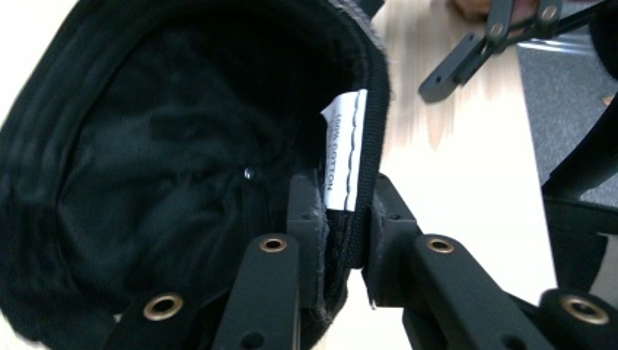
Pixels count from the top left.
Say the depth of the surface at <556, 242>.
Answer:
38.5 cm
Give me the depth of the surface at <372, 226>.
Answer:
8.5 cm
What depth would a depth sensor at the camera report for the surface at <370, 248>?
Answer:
8.6 cm
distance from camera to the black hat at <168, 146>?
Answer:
17.9 cm
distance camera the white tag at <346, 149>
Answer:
8.8 cm
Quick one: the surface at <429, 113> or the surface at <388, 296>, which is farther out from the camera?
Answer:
The surface at <429, 113>
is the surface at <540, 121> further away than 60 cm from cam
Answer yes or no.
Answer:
Yes
